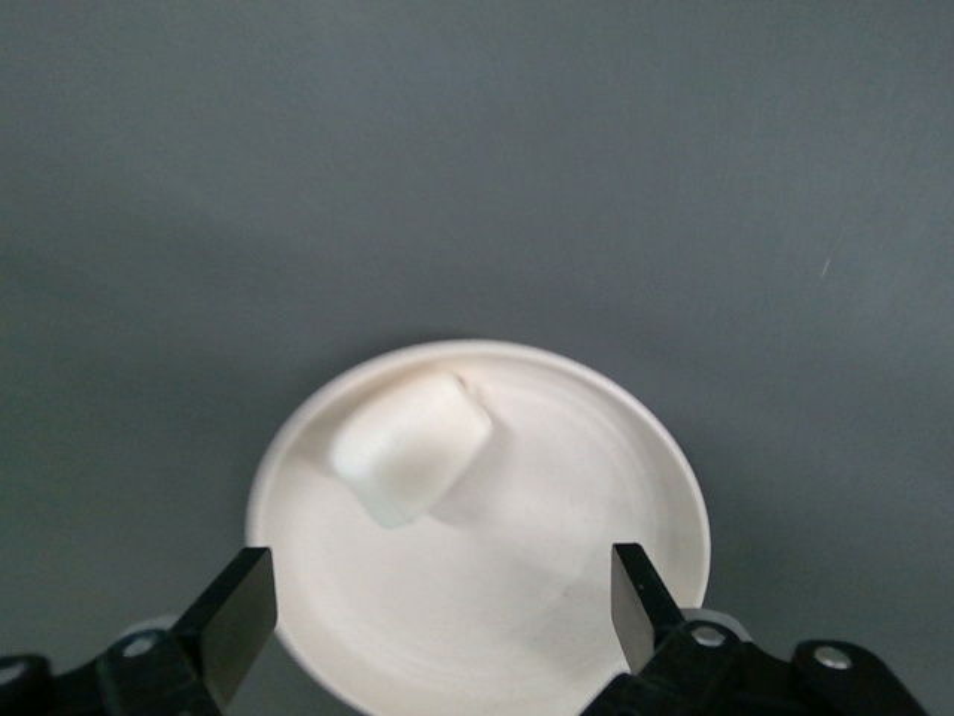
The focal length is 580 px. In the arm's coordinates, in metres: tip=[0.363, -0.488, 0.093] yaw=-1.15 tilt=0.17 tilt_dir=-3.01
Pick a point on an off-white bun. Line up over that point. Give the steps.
Off-white bun: pixel (410, 448)
Spot straight below the gripper: (467, 457)
Offset right in the image ≈ -0.024 m
Offset up in the image ≈ 0.004 m
Image right, in the arm's axes = (cos(yaw), sin(yaw)) = (cos(-1.15), sin(-1.15)) = (0.408, -0.913)
Image up, in the arm's axes = (-sin(yaw), cos(yaw)) = (0.913, 0.408)
Move = offset right * image right + offset up * image up = -0.024 * (0.408, -0.913) + 0.004 * (0.913, 0.408) = (-0.006, 0.024) m
Goal = tip + move = (0.363, -0.488) + (-0.006, 0.024) = (0.357, -0.464) m
Length of the move = sqrt((-0.006)^2 + 0.024^2) = 0.025 m
Lined up already (within 0.02 m)? 0.025 >= 0.02, so no
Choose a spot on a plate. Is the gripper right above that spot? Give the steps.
Plate: pixel (537, 582)
Spot straight below the gripper: (467, 457)
Offset right in the image ≈ 0.031 m
Offset up in the image ≈ -0.066 m
Image right, in the arm's axes = (cos(yaw), sin(yaw)) = (cos(-1.15), sin(-1.15)) = (0.408, -0.913)
Image up, in the arm's axes = (-sin(yaw), cos(yaw)) = (0.913, 0.408)
Move = offset right * image right + offset up * image up = 0.031 * (0.408, -0.913) + (-0.066) * (0.913, 0.408) = (-0.048, -0.055) m
Goal = tip + move = (0.363, -0.488) + (-0.048, -0.055) = (0.315, -0.543) m
Length of the move = sqrt((-0.048)^2 + (-0.055)^2) = 0.073 m
Lined up (within 0.02 m)? 0.073 >= 0.02, so no
